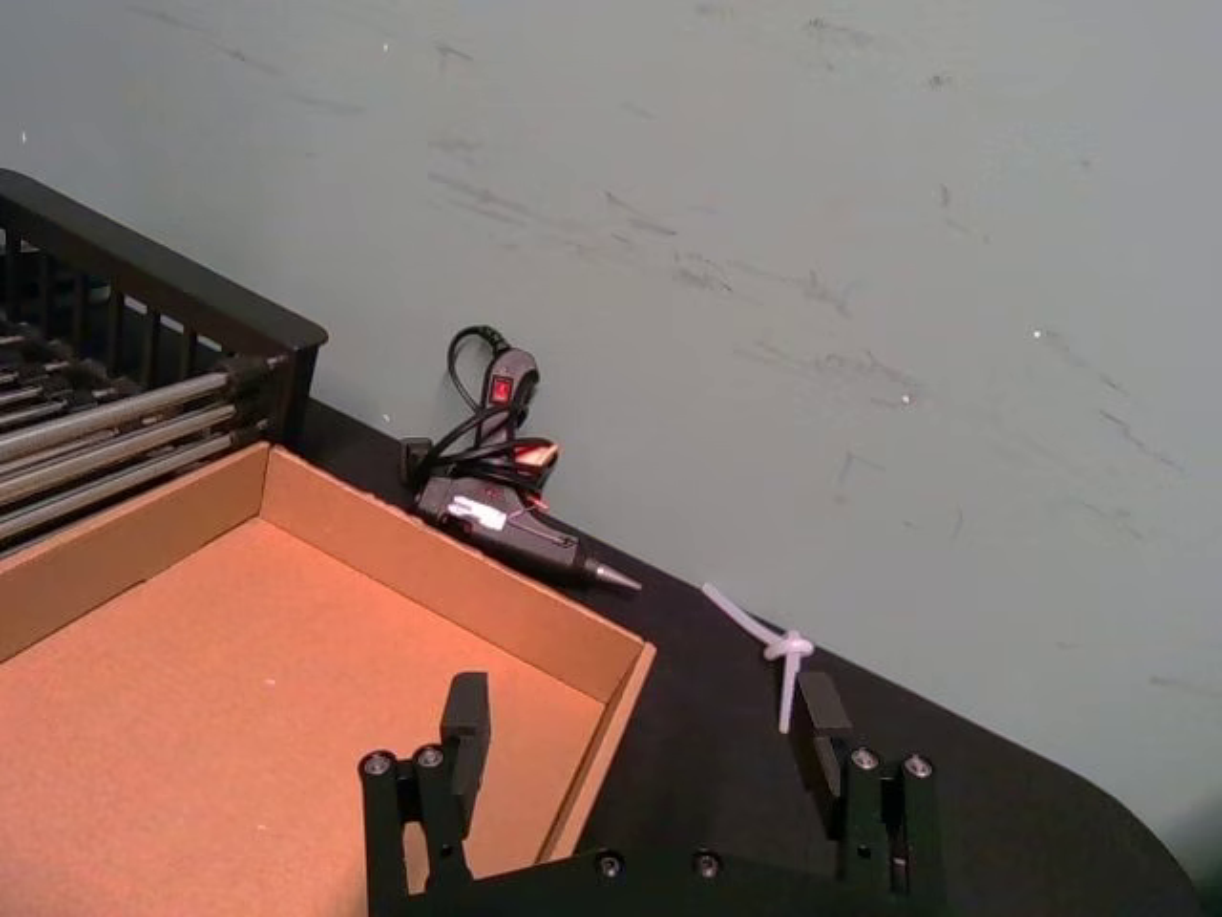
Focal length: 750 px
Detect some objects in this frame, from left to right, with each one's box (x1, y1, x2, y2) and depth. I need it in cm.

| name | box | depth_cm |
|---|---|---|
| cardboard box | [0, 445, 653, 917] | 27.2 |
| black rack with metal rods | [0, 170, 327, 550] | 38.3 |
| black soldering iron | [399, 325, 642, 590] | 38.9 |
| white plastic zip tie | [701, 583, 813, 734] | 38.6 |

